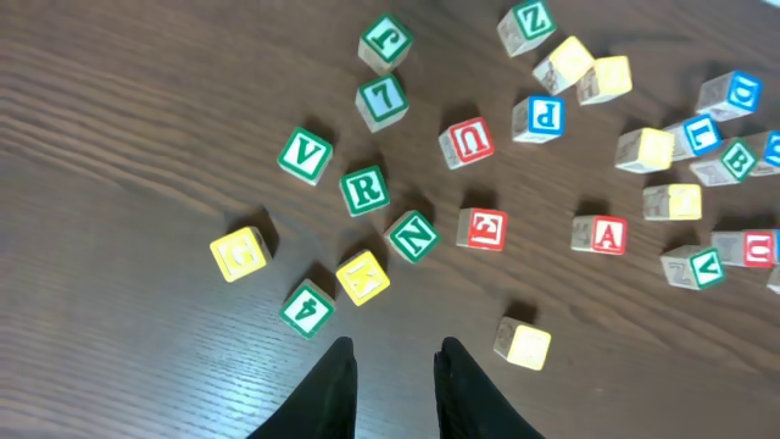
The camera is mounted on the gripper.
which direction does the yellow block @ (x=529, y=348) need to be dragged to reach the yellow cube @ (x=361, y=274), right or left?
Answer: left
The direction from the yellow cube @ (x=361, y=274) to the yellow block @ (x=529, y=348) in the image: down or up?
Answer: down
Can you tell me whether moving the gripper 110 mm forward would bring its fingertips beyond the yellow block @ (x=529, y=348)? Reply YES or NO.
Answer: NO
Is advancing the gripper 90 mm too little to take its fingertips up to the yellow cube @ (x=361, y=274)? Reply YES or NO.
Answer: YES
